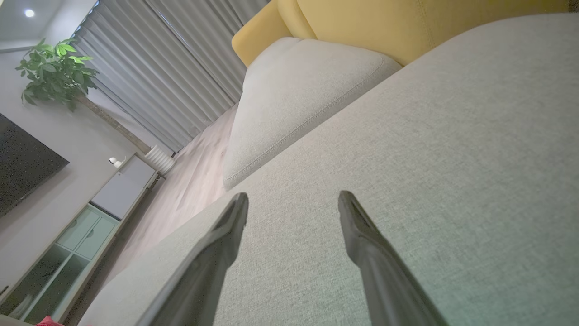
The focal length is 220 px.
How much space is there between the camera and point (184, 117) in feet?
11.88

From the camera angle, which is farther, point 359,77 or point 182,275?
point 359,77

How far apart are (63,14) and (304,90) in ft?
13.24

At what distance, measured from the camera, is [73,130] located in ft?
8.25

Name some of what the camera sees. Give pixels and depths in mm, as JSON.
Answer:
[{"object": "plant", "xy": [54, 73], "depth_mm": 2305}, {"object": "cabinet", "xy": [90, 226], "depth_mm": 1896}]

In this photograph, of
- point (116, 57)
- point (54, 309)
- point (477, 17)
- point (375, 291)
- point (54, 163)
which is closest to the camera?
point (375, 291)

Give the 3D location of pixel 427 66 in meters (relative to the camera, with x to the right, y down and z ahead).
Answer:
(0.192, -0.160, 0.305)

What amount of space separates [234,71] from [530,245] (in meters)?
3.74

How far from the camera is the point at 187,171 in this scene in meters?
2.48

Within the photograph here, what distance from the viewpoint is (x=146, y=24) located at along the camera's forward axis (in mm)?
2894

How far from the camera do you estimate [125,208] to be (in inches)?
89.04

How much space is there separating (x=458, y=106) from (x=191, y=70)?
149.20 inches

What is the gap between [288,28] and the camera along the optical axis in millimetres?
2253

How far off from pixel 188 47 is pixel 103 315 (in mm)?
3601

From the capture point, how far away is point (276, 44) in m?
2.05

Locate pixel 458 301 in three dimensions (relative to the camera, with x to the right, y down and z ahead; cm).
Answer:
(9.6, 6.8, 12.4)

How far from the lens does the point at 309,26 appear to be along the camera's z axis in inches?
54.09

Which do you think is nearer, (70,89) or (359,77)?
(359,77)
